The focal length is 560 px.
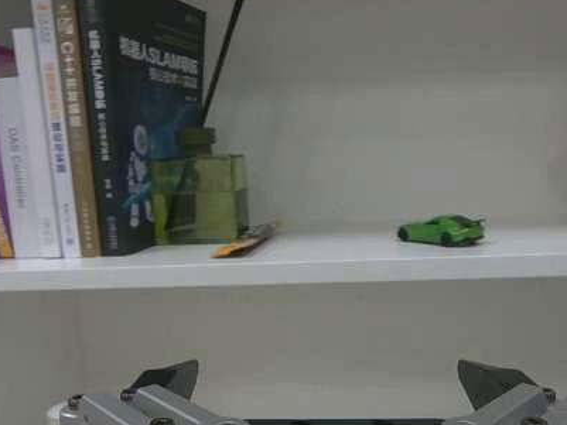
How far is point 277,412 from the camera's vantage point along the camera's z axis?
2.324 ft

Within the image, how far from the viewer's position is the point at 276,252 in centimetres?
49.3

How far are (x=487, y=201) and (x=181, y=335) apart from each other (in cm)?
41.6

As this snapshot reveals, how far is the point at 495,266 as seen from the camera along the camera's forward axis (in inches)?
16.50

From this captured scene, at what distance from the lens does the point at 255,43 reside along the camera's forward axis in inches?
26.20

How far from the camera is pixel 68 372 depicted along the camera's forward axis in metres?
0.701

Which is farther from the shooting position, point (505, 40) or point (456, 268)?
point (505, 40)

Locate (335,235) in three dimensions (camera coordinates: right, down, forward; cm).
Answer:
(5.5, 2.4, 58.4)

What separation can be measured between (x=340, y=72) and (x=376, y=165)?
4.59 inches

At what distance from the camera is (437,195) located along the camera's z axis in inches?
25.68

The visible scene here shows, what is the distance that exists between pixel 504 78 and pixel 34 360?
24.57 inches

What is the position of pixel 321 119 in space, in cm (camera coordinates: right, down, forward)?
(4.5, -11.0, 66.4)

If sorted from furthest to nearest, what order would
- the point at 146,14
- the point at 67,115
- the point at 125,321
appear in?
1. the point at 125,321
2. the point at 146,14
3. the point at 67,115

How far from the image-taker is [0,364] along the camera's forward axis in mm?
575

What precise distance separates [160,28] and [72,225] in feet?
0.726

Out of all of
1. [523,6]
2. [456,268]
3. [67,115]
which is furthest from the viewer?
[523,6]

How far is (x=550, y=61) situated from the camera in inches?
24.35

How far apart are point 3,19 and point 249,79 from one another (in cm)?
27.2

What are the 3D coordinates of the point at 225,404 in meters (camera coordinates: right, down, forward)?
(-0.077, 0.254, 0.720)

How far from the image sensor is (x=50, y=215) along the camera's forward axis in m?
0.524

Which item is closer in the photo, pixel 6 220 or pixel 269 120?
pixel 6 220

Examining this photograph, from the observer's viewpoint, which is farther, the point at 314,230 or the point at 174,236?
the point at 314,230

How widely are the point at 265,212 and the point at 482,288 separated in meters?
0.279
